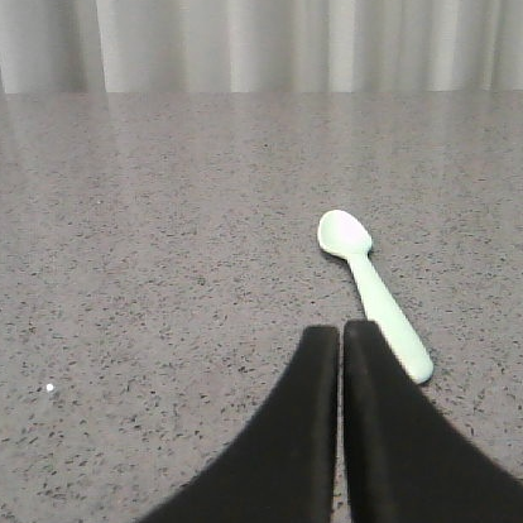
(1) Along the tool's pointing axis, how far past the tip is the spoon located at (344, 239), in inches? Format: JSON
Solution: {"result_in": 9.5}
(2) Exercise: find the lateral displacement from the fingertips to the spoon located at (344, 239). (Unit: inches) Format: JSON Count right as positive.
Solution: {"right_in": 0.3}
